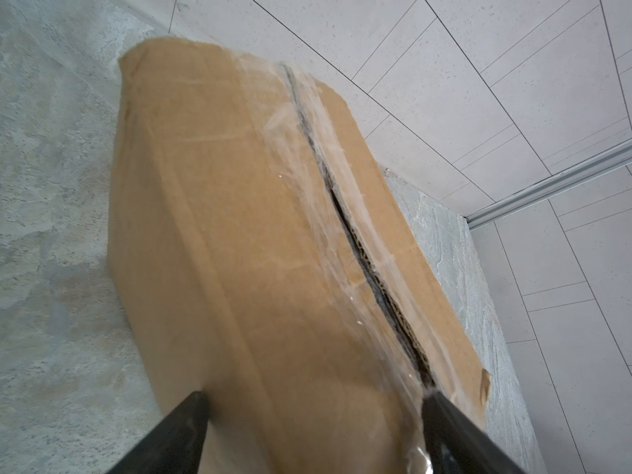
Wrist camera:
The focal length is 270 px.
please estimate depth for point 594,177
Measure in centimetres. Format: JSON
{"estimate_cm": 60.6}
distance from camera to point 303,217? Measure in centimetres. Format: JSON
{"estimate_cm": 10.8}
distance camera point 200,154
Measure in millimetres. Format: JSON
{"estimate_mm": 94}
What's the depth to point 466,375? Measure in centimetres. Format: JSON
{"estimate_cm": 13.6}
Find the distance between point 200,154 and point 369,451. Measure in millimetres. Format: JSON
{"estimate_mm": 111}
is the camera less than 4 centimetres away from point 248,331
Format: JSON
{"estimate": false}
